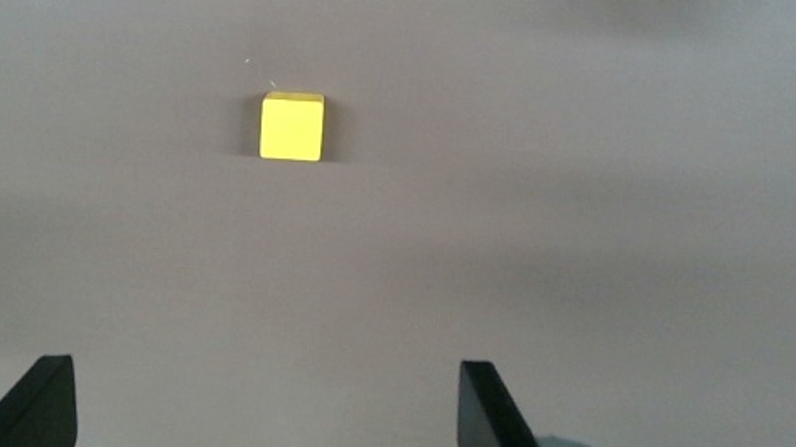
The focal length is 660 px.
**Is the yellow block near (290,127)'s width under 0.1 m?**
Yes

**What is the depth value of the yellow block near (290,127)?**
It's 0.532 m away.

